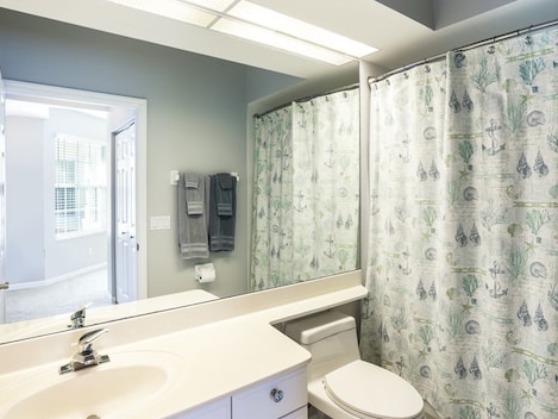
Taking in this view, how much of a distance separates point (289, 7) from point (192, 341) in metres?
1.57

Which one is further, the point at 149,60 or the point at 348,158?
the point at 348,158

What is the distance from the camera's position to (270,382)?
1.22 metres

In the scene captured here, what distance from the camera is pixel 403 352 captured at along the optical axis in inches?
78.2

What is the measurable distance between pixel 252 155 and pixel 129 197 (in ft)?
2.21

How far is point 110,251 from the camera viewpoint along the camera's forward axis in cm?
152

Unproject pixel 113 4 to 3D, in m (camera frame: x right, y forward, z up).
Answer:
(-0.70, 1.46, 0.88)

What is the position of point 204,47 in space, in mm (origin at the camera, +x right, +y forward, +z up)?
(-379, 1723, 838)

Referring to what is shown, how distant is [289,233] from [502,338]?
125 cm

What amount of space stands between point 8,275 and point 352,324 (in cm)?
161

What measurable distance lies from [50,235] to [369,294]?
1.76 meters

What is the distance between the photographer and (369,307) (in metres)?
2.22

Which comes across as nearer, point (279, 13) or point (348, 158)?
point (279, 13)

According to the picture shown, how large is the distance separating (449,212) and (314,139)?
39.0 inches

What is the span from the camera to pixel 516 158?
1473mm

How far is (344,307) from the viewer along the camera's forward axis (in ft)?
7.40

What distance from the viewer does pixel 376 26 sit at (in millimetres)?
1678

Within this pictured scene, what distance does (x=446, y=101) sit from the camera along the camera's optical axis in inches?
65.2

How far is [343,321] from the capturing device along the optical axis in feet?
6.28

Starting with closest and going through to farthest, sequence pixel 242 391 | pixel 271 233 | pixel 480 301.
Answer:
pixel 242 391 → pixel 480 301 → pixel 271 233

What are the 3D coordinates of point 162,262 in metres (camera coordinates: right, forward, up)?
(-0.54, 1.65, -0.25)

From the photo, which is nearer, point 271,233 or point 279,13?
point 279,13

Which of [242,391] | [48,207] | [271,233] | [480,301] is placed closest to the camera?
[242,391]
